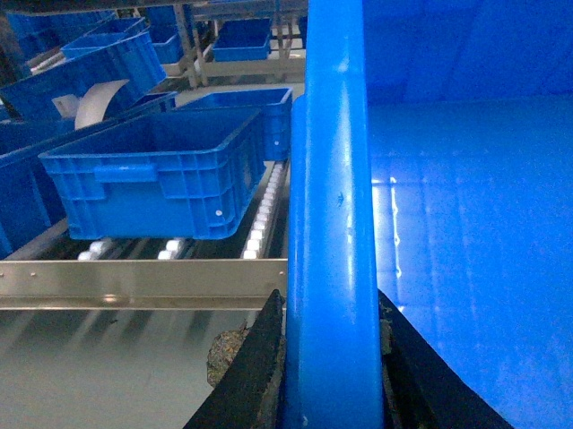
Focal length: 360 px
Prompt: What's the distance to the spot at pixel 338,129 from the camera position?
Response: 92 millimetres, roughly.

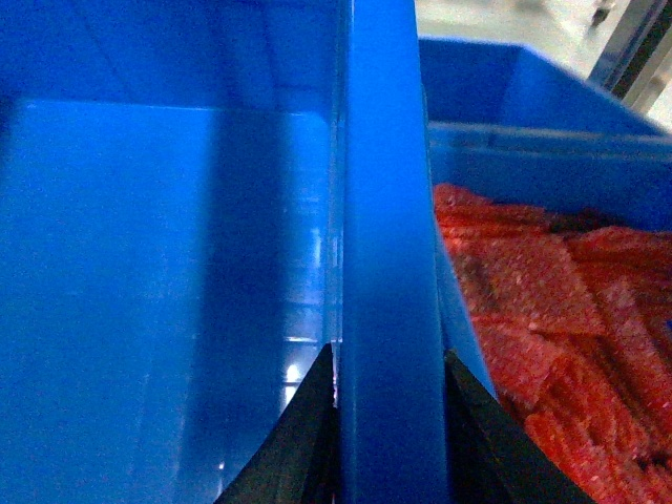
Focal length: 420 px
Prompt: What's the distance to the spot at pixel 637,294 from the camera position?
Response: 406 millimetres, roughly.

